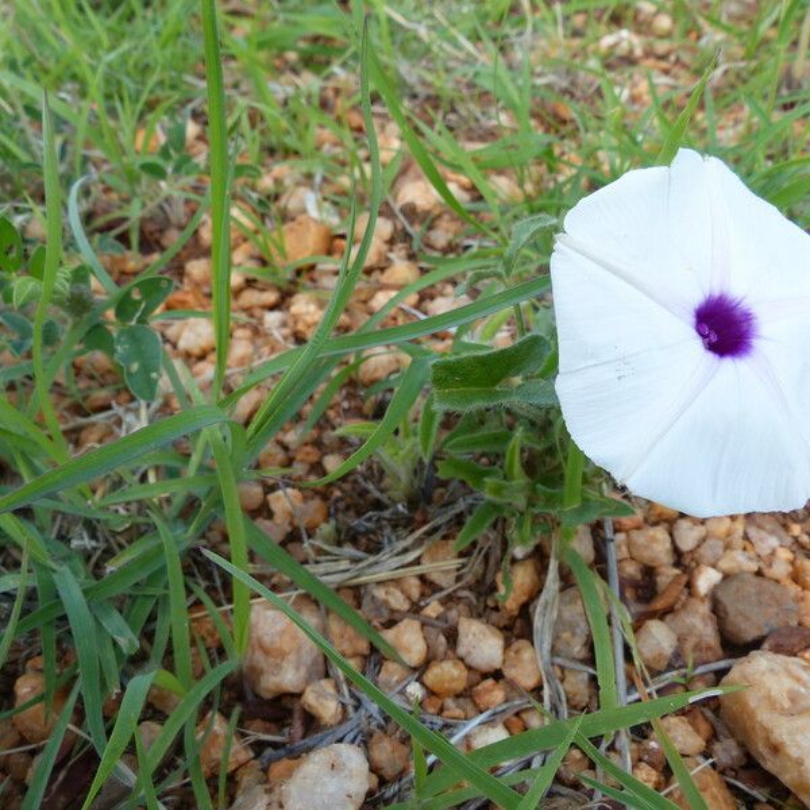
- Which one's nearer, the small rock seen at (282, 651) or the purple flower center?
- the purple flower center
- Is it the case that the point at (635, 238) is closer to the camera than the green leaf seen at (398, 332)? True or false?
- true
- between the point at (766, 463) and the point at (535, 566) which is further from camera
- the point at (535, 566)
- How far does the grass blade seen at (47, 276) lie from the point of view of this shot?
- around 27.4 centimeters
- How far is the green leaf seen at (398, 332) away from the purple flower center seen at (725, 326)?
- around 7.5 centimeters
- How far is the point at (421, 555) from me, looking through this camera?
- around 31.1 centimeters
